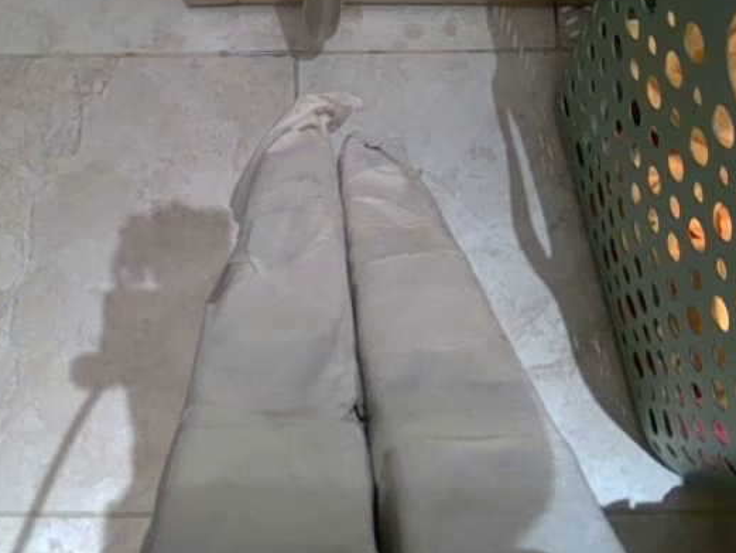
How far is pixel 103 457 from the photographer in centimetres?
62.8

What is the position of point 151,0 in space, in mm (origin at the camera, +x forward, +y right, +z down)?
(682, -169, -214)

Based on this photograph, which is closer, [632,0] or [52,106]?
[632,0]

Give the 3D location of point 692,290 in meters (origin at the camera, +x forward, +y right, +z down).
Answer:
(0.475, 0.157, 0.006)

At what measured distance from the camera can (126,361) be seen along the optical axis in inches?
25.52

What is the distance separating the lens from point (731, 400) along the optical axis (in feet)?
1.51

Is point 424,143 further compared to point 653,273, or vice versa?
point 424,143

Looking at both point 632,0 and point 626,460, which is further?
point 626,460

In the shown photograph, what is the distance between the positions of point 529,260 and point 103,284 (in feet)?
1.04

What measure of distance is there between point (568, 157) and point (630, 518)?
0.832 ft

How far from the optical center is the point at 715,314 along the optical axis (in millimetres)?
457

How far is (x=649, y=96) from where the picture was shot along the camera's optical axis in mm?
476

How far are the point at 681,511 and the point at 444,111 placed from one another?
1.076 ft

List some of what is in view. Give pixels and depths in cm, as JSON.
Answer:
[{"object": "basket", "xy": [702, 277], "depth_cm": 46.2}]

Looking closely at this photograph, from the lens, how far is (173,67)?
67.4 centimetres

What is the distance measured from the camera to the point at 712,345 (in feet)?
1.53

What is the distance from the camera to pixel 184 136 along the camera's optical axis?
0.67 m

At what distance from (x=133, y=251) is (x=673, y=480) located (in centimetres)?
41.3
